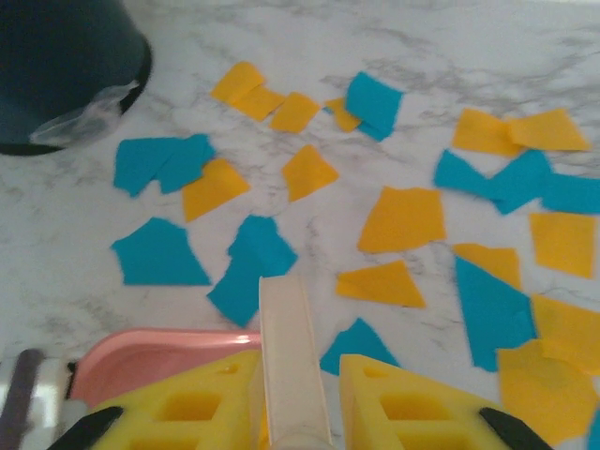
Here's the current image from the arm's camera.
How far apart are pixel [22, 267] and the brush at [292, 338] in real space, point to point? Give it in centimeters. -> 35.6
Less than 17cm between the lens and the brush at [292, 338]? -> yes
How far is pixel [511, 332] from where the picture was taken? Give it in centimeters. -> 26.0
Tell me the distance from the viewpoint to pixel [428, 152]. Give it in centimeters. -> 34.2
depth of pixel [313, 299]
Give it in centimeters. -> 29.1
Could you estimate how far pixel [22, 267] is from the camera? Give it in centimeters. -> 33.9
Tell me the distance between the camera and pixel [127, 55]. Give it in centimeters. -> 40.7
